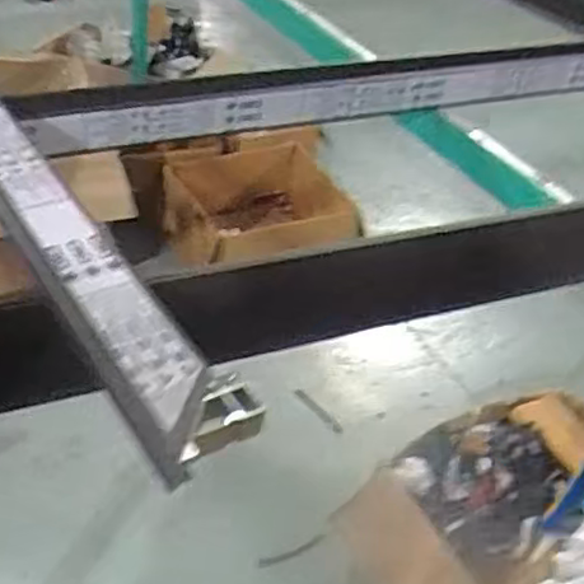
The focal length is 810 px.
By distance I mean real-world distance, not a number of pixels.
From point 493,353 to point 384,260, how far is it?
1.49m

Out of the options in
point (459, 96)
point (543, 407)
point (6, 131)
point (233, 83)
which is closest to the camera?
point (6, 131)

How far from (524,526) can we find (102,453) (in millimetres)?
837

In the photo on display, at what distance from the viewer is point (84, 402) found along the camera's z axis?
1703mm

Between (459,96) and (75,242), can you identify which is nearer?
(75,242)

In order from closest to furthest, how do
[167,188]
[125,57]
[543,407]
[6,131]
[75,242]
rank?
[75,242] → [6,131] → [543,407] → [167,188] → [125,57]

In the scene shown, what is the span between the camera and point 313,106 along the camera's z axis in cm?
124.6

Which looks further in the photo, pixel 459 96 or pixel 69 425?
pixel 69 425

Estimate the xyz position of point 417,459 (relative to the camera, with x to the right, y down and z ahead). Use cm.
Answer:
(22.9, 31.0, 152.2)

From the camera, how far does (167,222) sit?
2413mm

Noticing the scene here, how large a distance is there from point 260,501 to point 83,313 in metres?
1.36

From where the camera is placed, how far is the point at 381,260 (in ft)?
2.98

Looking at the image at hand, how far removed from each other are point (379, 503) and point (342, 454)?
395mm

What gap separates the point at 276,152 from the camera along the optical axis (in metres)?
2.38

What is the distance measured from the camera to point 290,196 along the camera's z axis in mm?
2496

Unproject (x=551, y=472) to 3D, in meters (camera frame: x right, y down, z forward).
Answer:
(0.460, 0.323, 1.494)

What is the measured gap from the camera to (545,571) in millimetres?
1392

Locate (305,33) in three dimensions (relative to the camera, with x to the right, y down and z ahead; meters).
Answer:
(0.026, -0.523, 1.650)

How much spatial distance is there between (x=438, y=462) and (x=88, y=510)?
0.70 m

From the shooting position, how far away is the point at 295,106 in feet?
4.07

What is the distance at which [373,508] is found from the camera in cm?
155.2

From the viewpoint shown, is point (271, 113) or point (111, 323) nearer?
point (111, 323)

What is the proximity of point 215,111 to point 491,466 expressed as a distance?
838 millimetres
